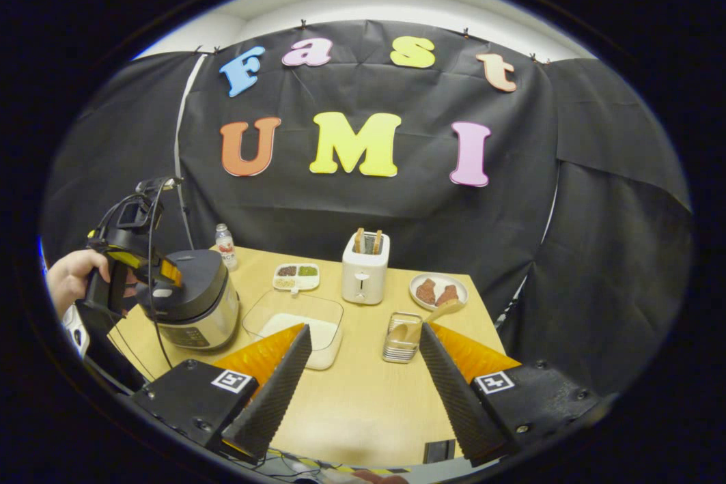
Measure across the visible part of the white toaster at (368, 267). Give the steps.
Physical size ~ 11.9 cm
Edge pixels: (342, 264), (386, 270)
Apparent size = sqrt((386 - 342)**2 + (270 - 264)**2) = 44 px
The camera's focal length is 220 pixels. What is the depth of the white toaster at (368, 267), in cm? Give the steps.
Distance = focal length * physical size / apparent size = 220 * 11.9 / 44 = 59.5 cm
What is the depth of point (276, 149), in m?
0.799
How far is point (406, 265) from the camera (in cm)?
96.5
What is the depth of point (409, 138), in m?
0.766
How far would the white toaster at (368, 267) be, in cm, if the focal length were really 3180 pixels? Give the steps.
Distance = focal length * physical size / apparent size = 3180 * 11.9 / 44 = 860.0 cm
